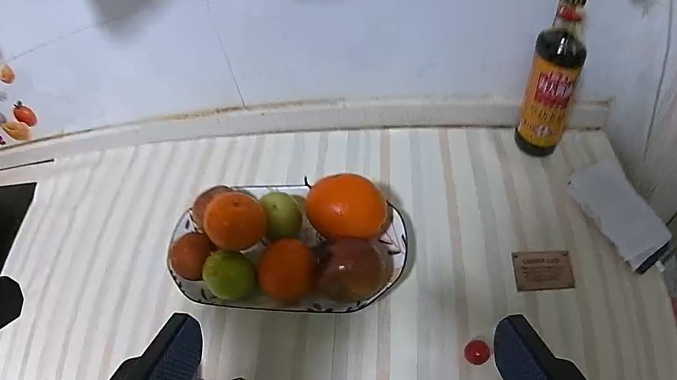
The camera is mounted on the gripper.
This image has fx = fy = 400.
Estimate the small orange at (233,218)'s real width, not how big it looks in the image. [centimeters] Just about 6.4 centimeters.
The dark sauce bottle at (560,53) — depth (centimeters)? Maybe 37.1 centimeters.
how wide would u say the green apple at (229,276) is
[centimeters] About 5.4 centimeters across.
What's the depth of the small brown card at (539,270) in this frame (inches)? About 16.0 inches from the camera.
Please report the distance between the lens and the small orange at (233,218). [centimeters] I'd estimate 36.9 centimeters.
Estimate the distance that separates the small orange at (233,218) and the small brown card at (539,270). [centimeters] Close to 33.3 centimeters.
